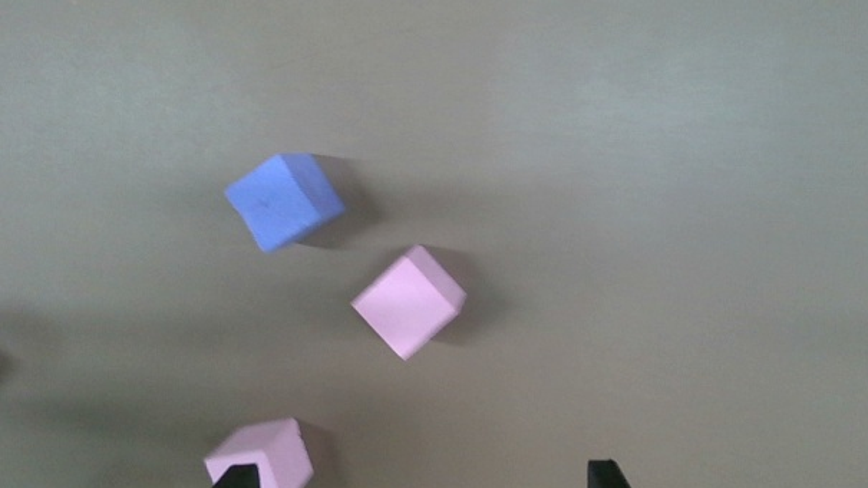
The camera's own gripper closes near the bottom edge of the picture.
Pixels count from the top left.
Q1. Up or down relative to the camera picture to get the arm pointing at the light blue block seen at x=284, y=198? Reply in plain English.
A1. Direction: up.

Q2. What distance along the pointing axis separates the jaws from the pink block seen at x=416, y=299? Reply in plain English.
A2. Estimated 272 millimetres.

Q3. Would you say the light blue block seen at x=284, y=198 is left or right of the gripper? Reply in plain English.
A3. Left.

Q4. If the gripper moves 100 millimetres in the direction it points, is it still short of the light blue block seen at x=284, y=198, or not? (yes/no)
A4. yes

